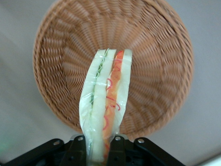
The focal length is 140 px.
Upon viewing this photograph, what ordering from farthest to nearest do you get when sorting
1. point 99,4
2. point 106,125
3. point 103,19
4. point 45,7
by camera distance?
point 45,7
point 103,19
point 99,4
point 106,125

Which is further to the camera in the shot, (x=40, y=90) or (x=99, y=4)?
(x=40, y=90)

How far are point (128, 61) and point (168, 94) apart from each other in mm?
142

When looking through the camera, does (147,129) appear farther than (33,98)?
No

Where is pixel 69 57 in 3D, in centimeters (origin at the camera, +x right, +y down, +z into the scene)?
(-8.9, -5.6, 29.4)

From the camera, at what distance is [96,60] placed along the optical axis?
16.1cm

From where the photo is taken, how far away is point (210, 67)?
0.26 m

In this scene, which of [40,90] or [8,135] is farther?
[8,135]

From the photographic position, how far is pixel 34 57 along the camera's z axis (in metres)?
0.26

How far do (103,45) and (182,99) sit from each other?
0.18 meters

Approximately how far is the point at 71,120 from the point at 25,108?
0.571 feet

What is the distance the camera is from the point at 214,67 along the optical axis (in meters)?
0.26

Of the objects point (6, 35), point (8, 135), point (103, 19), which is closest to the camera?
point (103, 19)

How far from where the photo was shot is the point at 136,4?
0.22 m

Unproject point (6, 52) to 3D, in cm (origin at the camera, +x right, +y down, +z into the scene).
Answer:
(-25.8, -7.5, 33.7)

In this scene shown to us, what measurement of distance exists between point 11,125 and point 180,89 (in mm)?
471

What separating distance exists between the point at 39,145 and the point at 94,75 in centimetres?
38.5

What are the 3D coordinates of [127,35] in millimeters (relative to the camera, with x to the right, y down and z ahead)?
(34, -92, 263)

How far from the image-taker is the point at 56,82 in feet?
0.98

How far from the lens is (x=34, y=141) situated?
0.41 meters

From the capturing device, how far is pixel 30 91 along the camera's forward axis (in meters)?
0.36

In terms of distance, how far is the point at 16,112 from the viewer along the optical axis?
1.273 ft

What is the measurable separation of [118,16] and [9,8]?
247 mm
